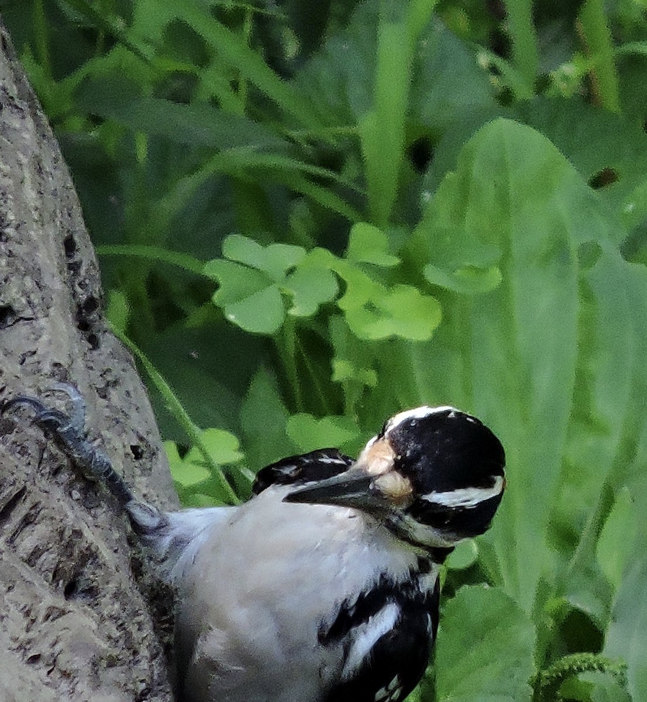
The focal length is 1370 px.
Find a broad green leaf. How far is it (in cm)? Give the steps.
Position in the image: (517, 316)
Endpoints: (510, 123), (531, 604)
Size in pixels = √((531 − 510)² + (604 − 123)²) = 481 px
True size ≈ 13.0 cm
Distance = focal length × true size / size in pixels = 1370 × 13.0 / 481 = 37.0 cm
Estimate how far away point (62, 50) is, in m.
0.413
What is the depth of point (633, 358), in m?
0.372
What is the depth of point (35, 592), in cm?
23.1
